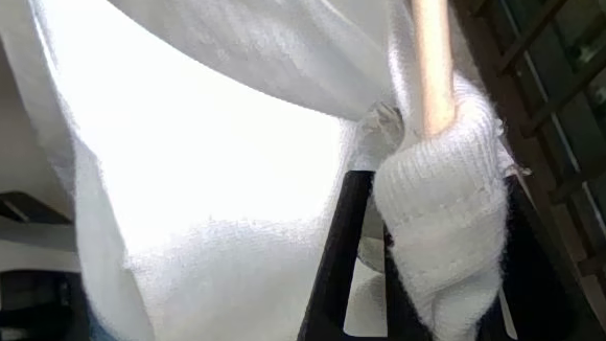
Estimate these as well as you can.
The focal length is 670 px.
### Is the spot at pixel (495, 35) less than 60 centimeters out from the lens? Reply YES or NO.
NO

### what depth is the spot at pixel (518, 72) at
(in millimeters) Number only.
1228

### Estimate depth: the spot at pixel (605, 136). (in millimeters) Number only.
1039

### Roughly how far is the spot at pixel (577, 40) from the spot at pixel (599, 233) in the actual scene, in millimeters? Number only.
316

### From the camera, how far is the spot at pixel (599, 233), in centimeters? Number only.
105.5

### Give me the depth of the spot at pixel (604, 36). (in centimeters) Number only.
100.3

